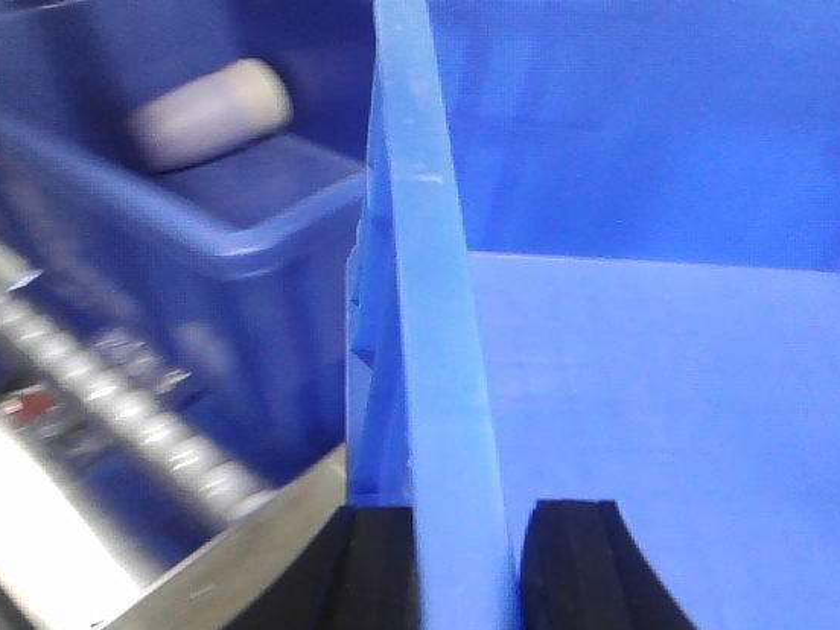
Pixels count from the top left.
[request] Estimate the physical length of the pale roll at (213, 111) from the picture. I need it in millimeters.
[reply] Roughly 147mm
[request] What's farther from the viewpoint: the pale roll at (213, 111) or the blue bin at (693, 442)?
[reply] The pale roll
